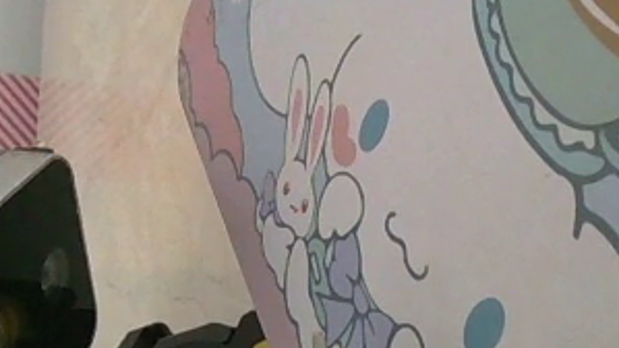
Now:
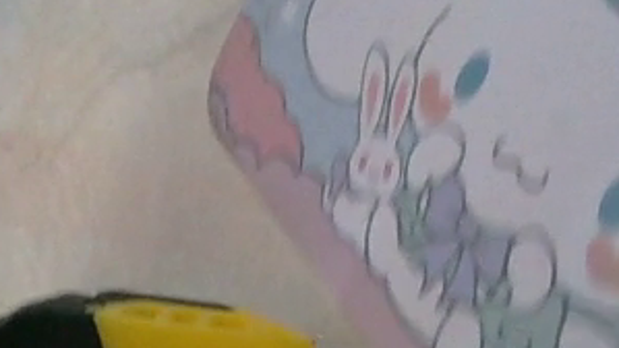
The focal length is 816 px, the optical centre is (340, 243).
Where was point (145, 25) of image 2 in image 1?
out of view
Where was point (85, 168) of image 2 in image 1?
[172, 144]
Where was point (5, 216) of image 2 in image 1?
[105, 191]
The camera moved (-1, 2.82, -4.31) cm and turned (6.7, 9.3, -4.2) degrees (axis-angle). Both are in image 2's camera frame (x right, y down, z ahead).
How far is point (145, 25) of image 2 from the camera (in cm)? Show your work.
Match in image 1: out of view, so can't triangulate
Depth ≈ 39.4 cm
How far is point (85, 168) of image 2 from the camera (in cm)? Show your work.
Match in image 1: (172, 144)
Lens distortion: small
Without the rotation = (172, 144) rotated by (-6.7, -9.3, 4.2) degrees = (35, 220)
Disparity in y = 220 - 168 = 52 px
Pixels from centre = 220 - 243 = -23 px
Depth = (focal length × move down - pixels from centre × move ahead) / disparity = (816 × 2.82 - (-23) × (-4.31)) / 52 = (2301.12 - 99.13) / 52 = 2201.99 / 52 = 42.3 cm
